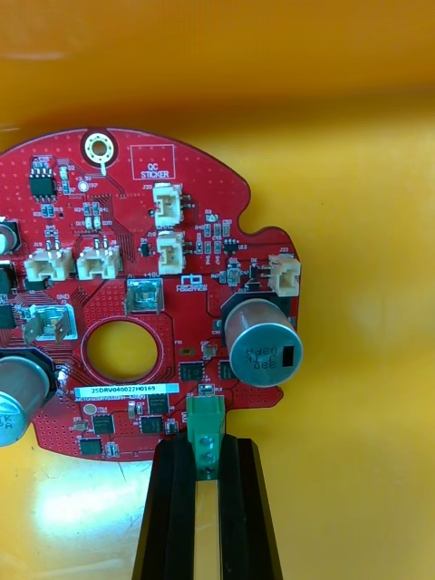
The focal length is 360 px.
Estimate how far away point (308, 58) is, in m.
0.089
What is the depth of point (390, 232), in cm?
9.8
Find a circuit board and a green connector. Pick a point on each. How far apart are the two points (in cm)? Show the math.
Circuit board: pixel (137, 300), depth ≈ 8.8 cm
Green connector: pixel (204, 425), depth ≈ 9.3 cm
Offset in the image plane ≈ 3.7 cm
Depth offset = 9.3 − 8.8 = 0.5 cm
Straight-line distance = √(offset in the image plane² + depth offset²) = √(3.7² + 0.5²) = 3.7 cm
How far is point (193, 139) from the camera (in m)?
0.091
